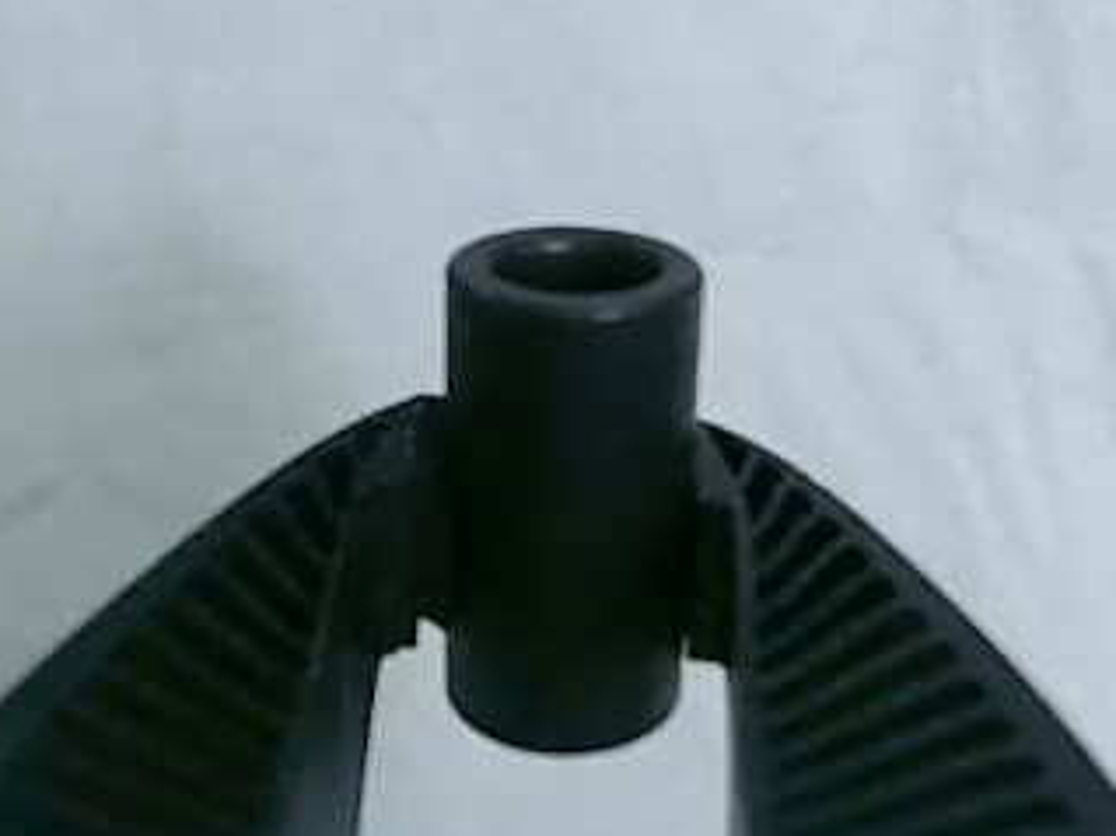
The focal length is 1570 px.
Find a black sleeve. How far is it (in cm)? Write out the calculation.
Pixel: (568, 445)
Opposite edges: (561, 753), (582, 229)
Apparent size = √((582 − 561)² + (753 − 229)²) = 524 px
Real size ≈ 4.4 cm
Depth = focal length × real size ÷ apparent size = 1570 × 4.4 ÷ 524 = 13.2 cm
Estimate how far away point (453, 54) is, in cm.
21.1
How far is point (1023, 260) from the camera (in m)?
0.20
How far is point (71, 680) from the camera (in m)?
0.10
